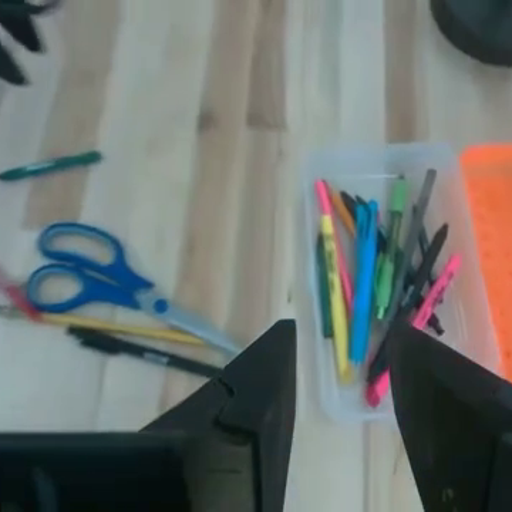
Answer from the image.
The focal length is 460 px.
Input: If I crop the image to keep only what lies left of the gripper, will the blue-handled scissors at (113, 285) still be in the crop?
Output: Yes.
Input: Which image direction, right or left, takes a centred tool toward the blue-handled scissors at (113, 285)?
Output: Left.
Input: When swapping the black pen at (93, 339) and the yellow pencil at (7, 312), which object travels toward the right of the frame: the yellow pencil at (7, 312) or the black pen at (93, 339)?
Output: The yellow pencil.
Input: Hit the yellow pencil at (7, 312) sideways toward the nearest side edge of the frame. Which way is that, right or left?
Output: Left.
